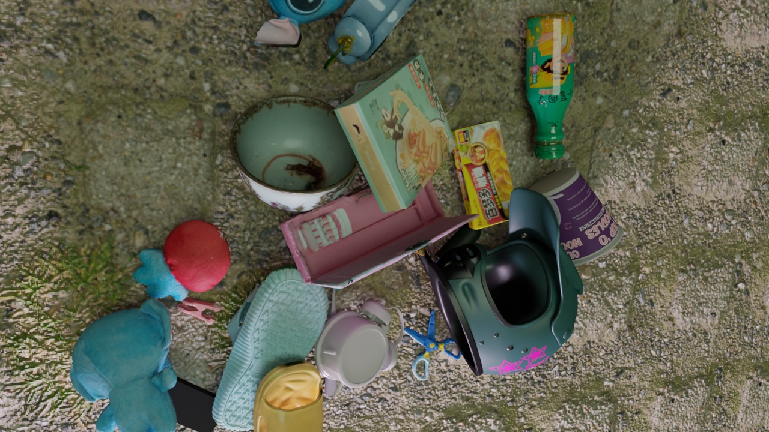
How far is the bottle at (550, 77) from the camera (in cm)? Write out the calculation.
Edge pixels: (549, 13), (549, 159)
True span parallel to the image plane ~ 21.8 cm
Span in the image = 159 - 13 = 146 px
Focal length ~ 550 px
Depth = focal length * true span / span in the image = 550 * 21.8 / 146 = 82.1 cm
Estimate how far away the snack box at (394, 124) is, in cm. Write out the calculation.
Edge pixels: (359, 83), (413, 200)
True span parallel to the image plane ~ 16.9 cm
Span in the image = sqrt((413 - 359)**2 + (200 - 83)**2) = 129 px
Depth = focal length * true span / span in the image = 550 * 16.9 / 129 = 72.1 cm
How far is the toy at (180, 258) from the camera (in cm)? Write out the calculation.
Edge pixels: (146, 292), (225, 239)
True span parallel to the image plane ~ 12.4 cm
Span in the image = sqrt((225 - 146)**2 + (292 - 239)**2) = 95 px
Depth = focal length * true span / span in the image = 550 * 12.4 / 95 = 71.8 cm
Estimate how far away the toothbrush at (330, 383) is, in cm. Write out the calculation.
Edge pixels: (332, 289), (331, 398)
True span parallel to the image plane ~ 16.6 cm
Span in the image = sqrt((332 - 331)**2 + (398 - 289)**2) = 109 px
Depth = focal length * true span / span in the image = 550 * 16.6 / 109 = 83.8 cm
